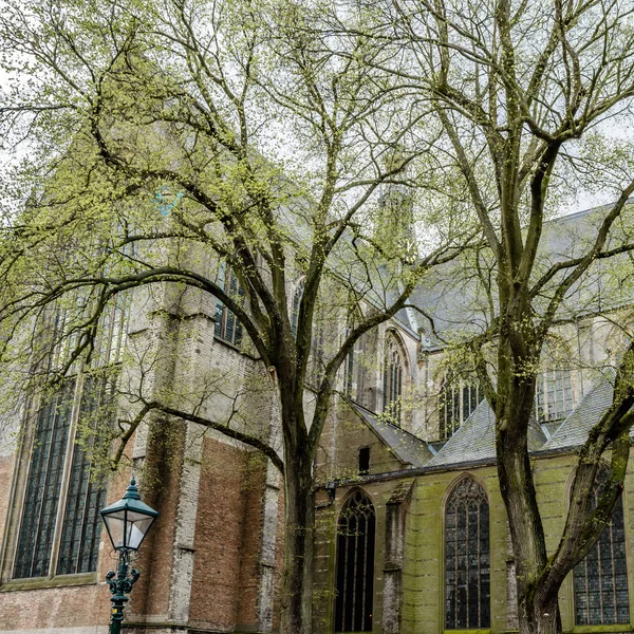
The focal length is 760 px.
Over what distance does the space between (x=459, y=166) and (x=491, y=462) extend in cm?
928

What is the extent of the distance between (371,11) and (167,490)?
11.6m

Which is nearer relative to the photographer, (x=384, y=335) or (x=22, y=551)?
(x=22, y=551)

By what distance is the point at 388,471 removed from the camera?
19.9 metres

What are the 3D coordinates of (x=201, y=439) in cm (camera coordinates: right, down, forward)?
(-270, 285, 1784)

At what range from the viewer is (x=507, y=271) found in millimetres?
9398

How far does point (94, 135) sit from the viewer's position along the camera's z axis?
34.0 ft

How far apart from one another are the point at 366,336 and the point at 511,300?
16387 millimetres

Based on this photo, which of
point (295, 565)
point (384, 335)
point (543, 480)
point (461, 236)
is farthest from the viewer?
point (384, 335)

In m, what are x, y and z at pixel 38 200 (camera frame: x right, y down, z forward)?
(-4.74, -1.99, 13.02)

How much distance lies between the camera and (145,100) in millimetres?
10836

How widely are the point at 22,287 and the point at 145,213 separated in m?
2.24

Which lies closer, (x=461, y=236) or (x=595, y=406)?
(x=461, y=236)

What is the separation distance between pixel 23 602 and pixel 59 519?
2015 millimetres

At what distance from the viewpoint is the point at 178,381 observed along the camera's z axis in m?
18.1

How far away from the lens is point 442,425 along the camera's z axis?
25359 millimetres

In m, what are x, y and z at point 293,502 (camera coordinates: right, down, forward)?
(-0.32, 2.50, 10.30)

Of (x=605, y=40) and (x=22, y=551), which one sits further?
(x=22, y=551)

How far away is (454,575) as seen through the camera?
17.3m

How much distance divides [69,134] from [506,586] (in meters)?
12.2

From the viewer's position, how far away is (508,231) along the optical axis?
30.5 feet

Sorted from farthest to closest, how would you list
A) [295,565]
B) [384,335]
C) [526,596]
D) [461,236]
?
[384,335] → [461,236] → [295,565] → [526,596]

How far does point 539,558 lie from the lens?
8.42 m
